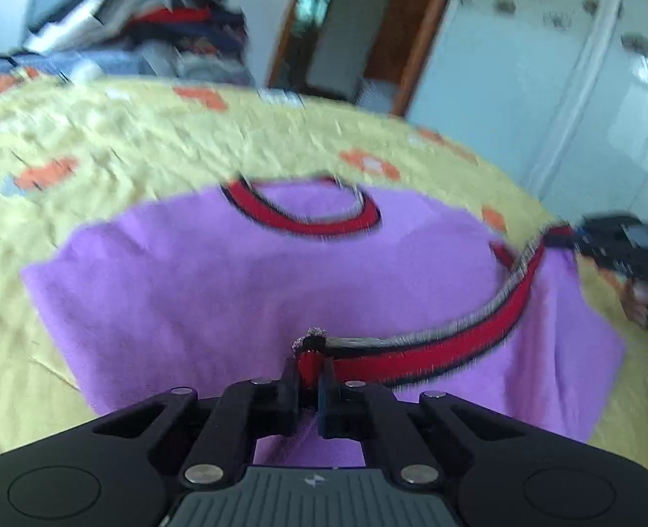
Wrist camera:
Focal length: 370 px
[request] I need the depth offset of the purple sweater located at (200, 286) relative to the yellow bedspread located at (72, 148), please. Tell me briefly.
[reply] Estimated -9.1 cm.
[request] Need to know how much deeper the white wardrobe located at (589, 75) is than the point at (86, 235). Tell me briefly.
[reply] Roughly 55.0 cm farther from the camera.
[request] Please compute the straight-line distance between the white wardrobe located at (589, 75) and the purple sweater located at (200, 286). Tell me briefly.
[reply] They're about 116.8 cm apart.
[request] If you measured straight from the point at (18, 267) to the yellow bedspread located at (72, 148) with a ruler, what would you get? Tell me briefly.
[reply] Best guess: 19.4 cm.
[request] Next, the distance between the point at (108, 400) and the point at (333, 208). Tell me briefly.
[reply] ~26.6 cm
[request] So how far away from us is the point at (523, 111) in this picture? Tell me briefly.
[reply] Maybe 101.6 cm.
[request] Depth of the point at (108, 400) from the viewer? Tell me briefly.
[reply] Approximately 13.2 cm.
